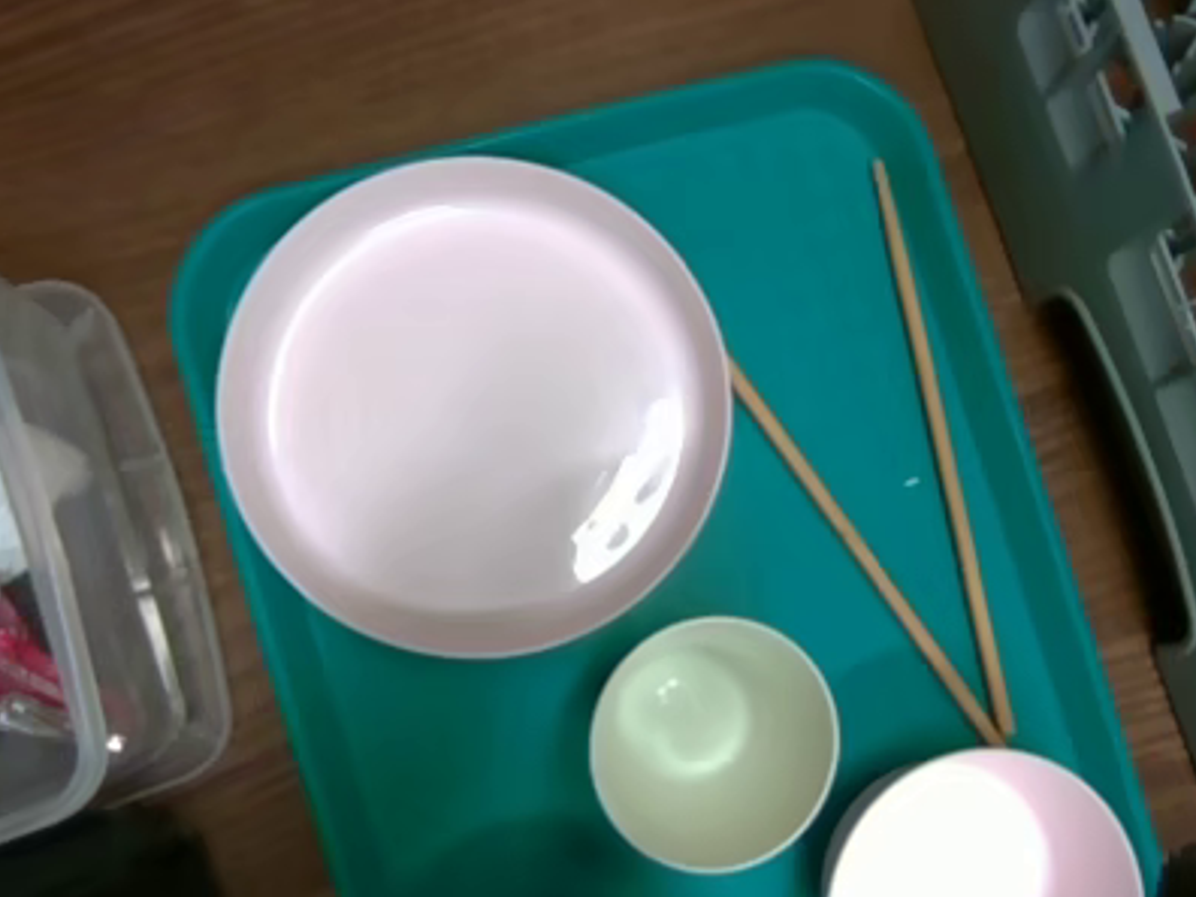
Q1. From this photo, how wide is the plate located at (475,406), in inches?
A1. 7.3

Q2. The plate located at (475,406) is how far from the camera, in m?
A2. 0.372

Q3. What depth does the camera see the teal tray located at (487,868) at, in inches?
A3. 14.5

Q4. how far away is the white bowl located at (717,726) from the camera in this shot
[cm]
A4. 37.8

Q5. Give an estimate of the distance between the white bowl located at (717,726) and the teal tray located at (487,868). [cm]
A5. 10.1

